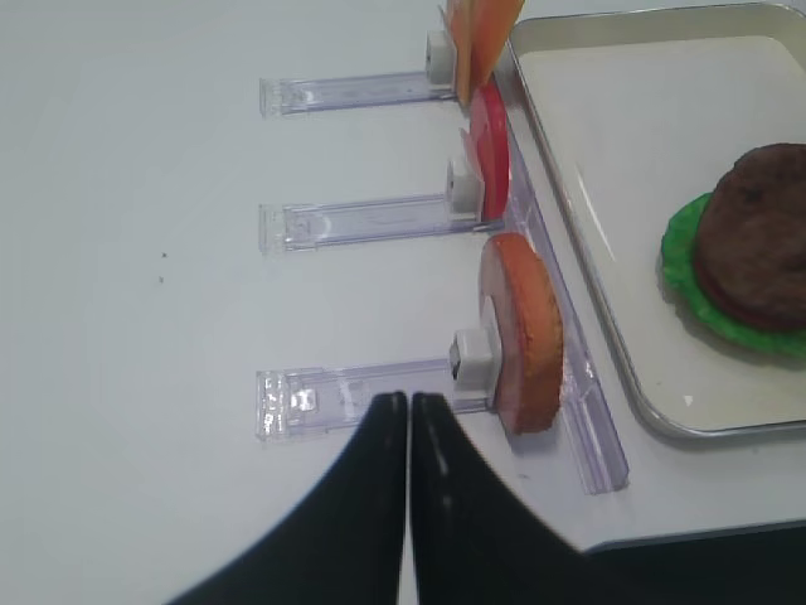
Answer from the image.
[INFO] the patty seen at [751, 232] offset from the jaw tips along pointing direction: 21.3 centimetres
[INFO] the patty seen at [751, 232] lateral offset from jaws: right by 18.6 centimetres
